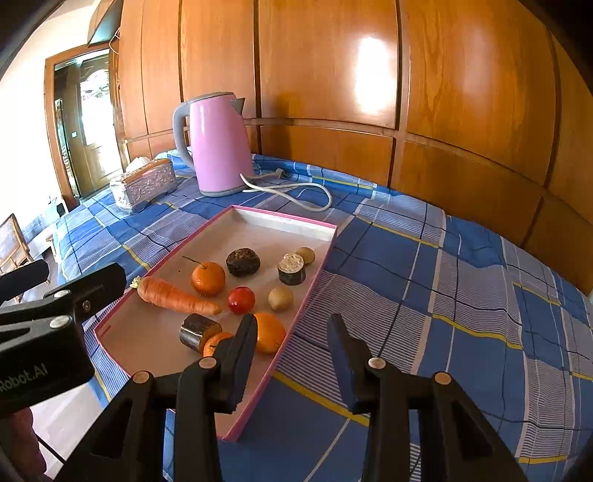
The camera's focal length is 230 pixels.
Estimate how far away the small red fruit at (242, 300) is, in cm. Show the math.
Actual size ≈ 2.8 cm
Opposite edges: (228, 300), (254, 300)
Apparent size = 254 − 228 = 26 px
Distance = focal length × actual size / apparent size = 230 × 2.8 / 26 = 24.8 cm
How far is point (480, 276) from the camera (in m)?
0.280
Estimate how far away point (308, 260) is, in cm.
29.1
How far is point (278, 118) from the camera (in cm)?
53.6
